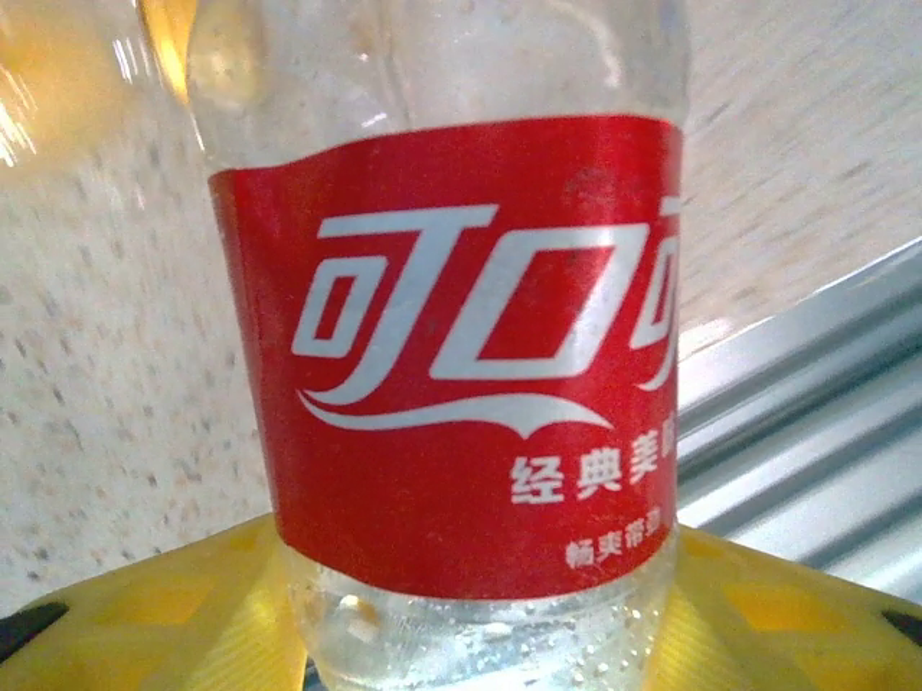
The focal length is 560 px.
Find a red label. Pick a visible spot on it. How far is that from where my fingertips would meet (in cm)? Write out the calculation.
Where the fingertips would meet: pixel (468, 550), depth ≈ 9.3 cm
Red label: pixel (455, 291), depth ≈ 5.2 cm
Ahead = object depth - fingertip depth = 5.2 - 9.3 = -4.1 cm
Right of the fingertips ≈ -0.2 cm
Down from the fingertips ≈ -3.9 cm
Distance = √(ahead² + right² + down²) = √((-4.1)² + (-0.2)² + (-3.9)²) = 5.7 cm
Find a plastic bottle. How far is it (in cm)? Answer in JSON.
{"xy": [458, 562], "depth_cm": 5.8}
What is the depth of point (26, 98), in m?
0.14
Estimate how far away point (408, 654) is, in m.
0.06
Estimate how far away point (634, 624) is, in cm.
6.8
